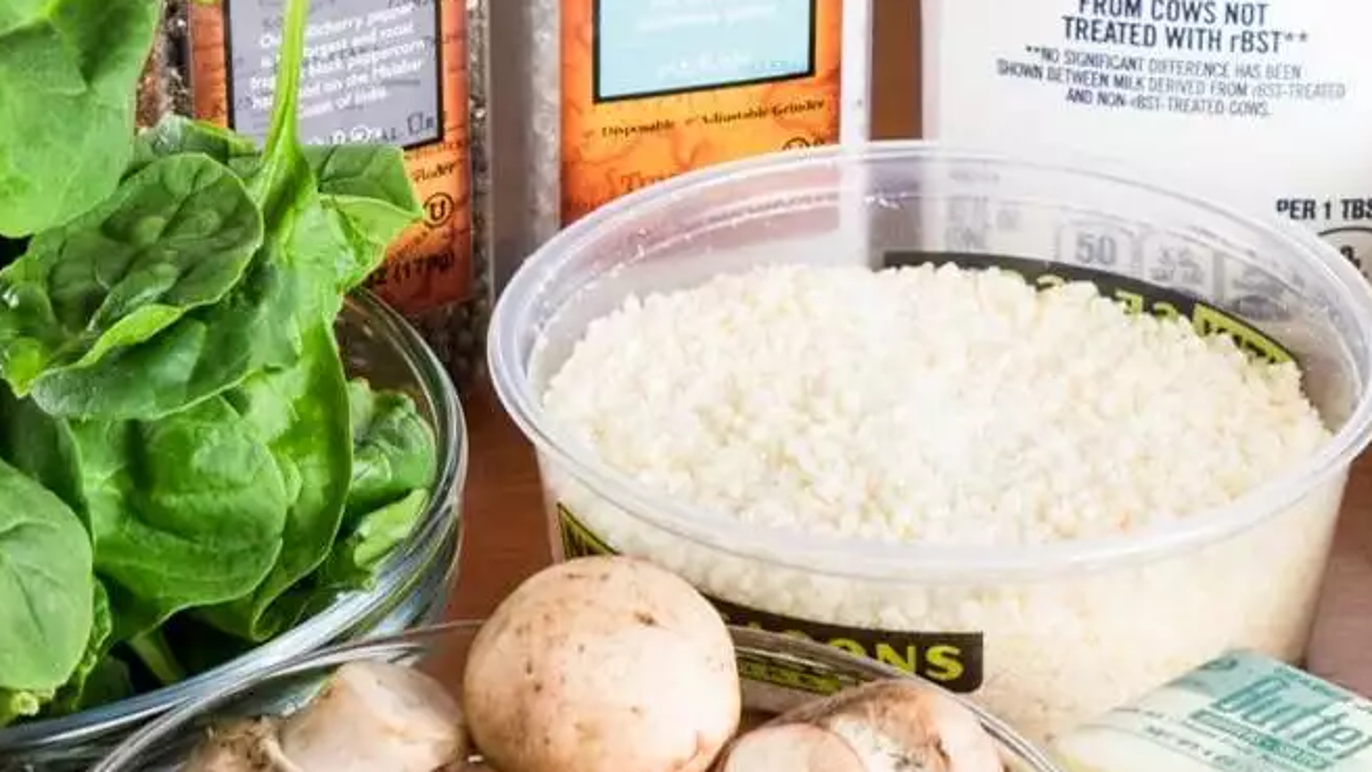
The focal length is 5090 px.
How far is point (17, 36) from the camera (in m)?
0.572
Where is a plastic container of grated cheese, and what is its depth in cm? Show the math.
Pixel: (975, 593)
Edge pixels: (490, 333), (1345, 482)
Apparent size = √((1345 − 490)² + (482 − 333)²) = 868 px
Real size ≈ 11.3 cm
Distance = focal length × real size ÷ apparent size = 5090 × 11.3 ÷ 868 = 66.3 cm
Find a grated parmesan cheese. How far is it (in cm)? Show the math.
Pixel: (956, 465)
Edge pixels: (551, 383), (1324, 547)
Apparent size = √((1324 − 551)² + (547 − 383)²) = 790 px
Real size ≈ 10.3 cm
Distance = focal length × real size ÷ apparent size = 5090 × 10.3 ÷ 790 = 66.4 cm
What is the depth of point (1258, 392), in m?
0.685
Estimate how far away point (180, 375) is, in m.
0.577
